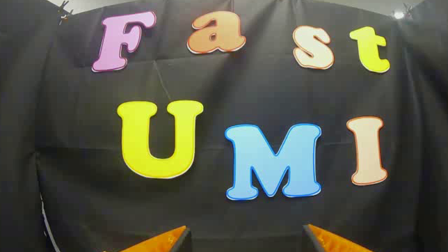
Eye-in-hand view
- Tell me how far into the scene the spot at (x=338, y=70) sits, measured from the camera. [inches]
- 30.9 inches
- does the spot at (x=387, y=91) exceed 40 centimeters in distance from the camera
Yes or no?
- yes
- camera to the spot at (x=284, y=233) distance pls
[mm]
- 696 millimeters
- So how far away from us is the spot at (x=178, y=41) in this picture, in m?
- 0.811 meters
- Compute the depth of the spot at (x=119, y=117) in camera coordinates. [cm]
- 75.9 centimeters
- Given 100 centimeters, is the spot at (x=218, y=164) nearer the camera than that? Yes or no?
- yes
